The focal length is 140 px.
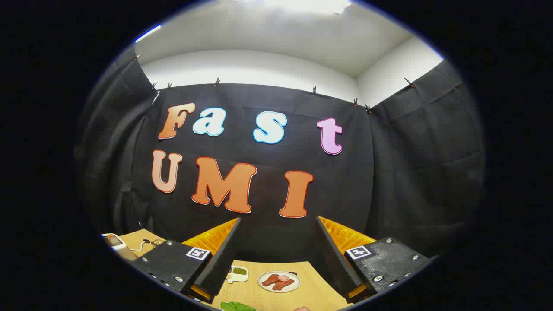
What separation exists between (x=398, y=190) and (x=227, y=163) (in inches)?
42.73

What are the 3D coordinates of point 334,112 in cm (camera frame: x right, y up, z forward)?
(42.3, 43.6, 99.1)

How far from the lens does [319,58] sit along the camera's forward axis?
5.820 ft

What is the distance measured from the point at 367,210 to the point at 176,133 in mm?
1467

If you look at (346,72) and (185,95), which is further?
(346,72)

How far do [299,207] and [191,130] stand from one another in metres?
0.89

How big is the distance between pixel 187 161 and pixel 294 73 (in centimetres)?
190.2

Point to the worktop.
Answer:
[309,293]

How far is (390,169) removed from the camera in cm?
75.8

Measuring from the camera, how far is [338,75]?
1.88 m

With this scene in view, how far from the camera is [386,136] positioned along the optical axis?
2.773 feet

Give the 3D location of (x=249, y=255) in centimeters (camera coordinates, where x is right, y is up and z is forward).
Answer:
(-18.4, -63.5, 64.0)

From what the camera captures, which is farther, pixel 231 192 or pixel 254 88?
pixel 254 88

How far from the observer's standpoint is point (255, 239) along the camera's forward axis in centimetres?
67.5

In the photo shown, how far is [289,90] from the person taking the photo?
3.321 feet

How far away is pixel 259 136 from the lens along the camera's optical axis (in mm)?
831

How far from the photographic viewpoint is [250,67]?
154.8 cm

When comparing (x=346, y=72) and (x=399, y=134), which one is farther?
(x=346, y=72)
